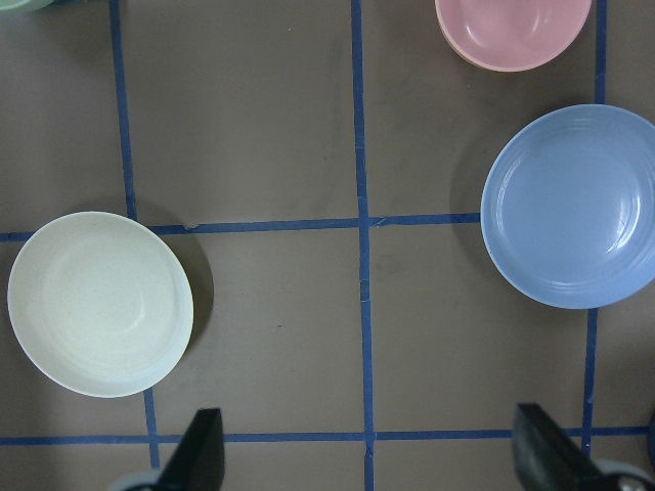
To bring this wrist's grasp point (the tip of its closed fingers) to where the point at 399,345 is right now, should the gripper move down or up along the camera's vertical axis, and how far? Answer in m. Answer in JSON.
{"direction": "down", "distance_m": 0.050}

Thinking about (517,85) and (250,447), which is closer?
(517,85)

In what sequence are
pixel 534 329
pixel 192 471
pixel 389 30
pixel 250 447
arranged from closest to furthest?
pixel 192 471
pixel 389 30
pixel 534 329
pixel 250 447

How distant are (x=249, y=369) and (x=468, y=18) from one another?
42.3 cm

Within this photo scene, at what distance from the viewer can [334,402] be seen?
526mm

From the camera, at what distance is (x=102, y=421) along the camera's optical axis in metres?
0.542

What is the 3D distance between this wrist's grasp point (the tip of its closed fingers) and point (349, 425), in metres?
0.395

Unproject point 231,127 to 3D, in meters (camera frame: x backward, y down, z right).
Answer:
(-0.489, -0.122, -0.101)

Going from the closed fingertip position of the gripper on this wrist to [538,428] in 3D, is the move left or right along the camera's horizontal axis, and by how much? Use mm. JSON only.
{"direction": "right", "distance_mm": 45}

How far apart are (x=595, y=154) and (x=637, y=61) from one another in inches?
3.86

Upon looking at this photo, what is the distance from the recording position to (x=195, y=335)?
0.521 m

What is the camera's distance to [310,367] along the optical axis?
1.710ft

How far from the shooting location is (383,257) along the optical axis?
501 mm

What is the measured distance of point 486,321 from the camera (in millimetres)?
506

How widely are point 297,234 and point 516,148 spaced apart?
235mm

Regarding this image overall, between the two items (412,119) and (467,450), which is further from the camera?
(467,450)

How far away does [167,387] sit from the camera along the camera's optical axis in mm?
531

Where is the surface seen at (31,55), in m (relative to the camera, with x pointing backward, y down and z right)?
(-0.489, -0.196, -0.308)

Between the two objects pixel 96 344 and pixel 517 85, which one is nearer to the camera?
pixel 517 85

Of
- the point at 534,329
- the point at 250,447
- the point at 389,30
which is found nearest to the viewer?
the point at 389,30

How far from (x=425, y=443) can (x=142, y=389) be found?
313mm

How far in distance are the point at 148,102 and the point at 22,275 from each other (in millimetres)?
225

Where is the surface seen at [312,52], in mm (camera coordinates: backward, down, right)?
(-476, -193, -17)

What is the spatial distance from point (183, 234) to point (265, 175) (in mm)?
108

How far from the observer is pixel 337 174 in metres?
0.491

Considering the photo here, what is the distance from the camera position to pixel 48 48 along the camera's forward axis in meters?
0.487

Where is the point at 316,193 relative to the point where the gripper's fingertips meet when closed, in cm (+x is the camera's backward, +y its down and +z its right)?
(-33.5, -11.1, -2.5)
